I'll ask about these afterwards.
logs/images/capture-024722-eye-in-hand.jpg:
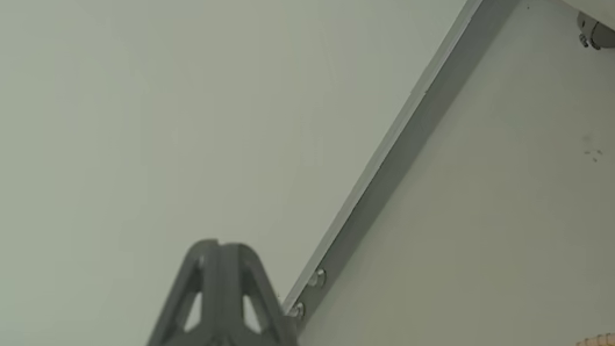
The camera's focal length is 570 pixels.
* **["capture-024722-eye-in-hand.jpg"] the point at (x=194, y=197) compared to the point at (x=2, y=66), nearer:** the point at (x=2, y=66)
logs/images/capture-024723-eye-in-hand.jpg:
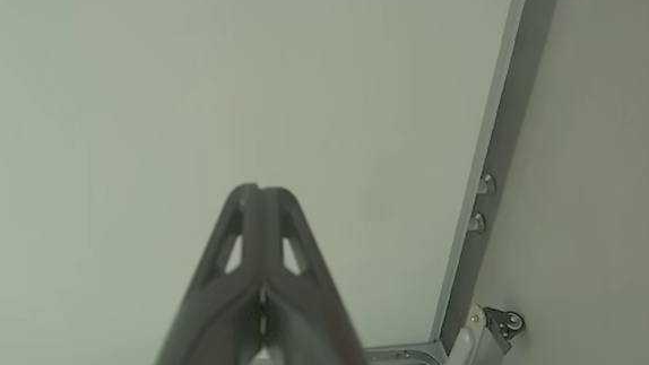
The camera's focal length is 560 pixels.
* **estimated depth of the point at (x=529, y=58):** 925mm
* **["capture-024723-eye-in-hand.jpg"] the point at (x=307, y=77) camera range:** 840mm
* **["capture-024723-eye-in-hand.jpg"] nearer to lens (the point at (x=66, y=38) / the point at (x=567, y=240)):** the point at (x=66, y=38)
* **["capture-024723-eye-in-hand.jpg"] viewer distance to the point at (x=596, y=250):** 815mm
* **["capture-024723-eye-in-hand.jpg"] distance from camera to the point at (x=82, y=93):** 779mm
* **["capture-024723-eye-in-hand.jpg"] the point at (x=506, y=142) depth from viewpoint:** 1027mm
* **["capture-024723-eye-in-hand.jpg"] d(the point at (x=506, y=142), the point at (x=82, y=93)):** 721mm
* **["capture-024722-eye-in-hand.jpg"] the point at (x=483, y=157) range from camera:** 849mm
